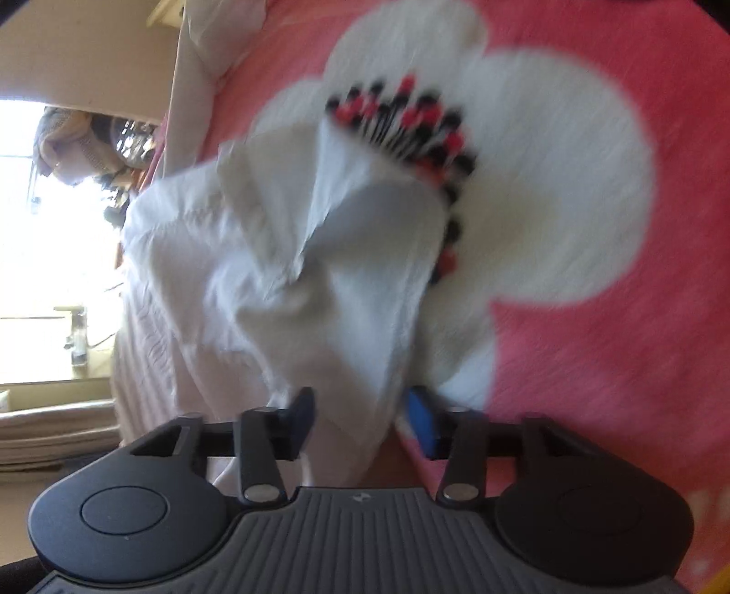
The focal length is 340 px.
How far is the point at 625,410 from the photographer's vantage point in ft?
0.283

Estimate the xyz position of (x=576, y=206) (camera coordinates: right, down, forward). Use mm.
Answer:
(75, -37, 99)

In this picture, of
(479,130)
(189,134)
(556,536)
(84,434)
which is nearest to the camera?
(556,536)

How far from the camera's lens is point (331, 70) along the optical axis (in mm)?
174

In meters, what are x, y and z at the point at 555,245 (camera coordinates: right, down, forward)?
(0.068, -0.023, 0.105)

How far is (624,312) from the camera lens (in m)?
0.090

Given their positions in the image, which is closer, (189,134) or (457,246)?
(457,246)

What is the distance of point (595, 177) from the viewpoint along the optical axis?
9.2 cm

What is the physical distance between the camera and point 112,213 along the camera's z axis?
5.092 feet

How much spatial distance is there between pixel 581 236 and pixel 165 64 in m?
1.462

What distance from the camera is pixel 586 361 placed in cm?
9.8

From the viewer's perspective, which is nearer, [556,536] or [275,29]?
[556,536]

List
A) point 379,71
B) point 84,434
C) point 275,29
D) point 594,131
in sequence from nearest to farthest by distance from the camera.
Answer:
1. point 594,131
2. point 379,71
3. point 275,29
4. point 84,434

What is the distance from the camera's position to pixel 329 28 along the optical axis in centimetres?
17.5

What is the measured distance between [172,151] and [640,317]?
0.371m

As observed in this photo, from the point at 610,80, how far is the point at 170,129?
1.122 ft

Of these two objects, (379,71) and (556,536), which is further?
(379,71)

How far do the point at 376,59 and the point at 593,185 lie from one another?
134 mm

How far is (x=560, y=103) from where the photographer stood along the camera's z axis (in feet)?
0.313

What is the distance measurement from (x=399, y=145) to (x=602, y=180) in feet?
0.297

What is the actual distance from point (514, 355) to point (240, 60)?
0.344 metres

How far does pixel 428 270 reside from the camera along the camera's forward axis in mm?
132

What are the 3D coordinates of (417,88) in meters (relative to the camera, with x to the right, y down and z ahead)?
(0.026, -0.106, 0.136)
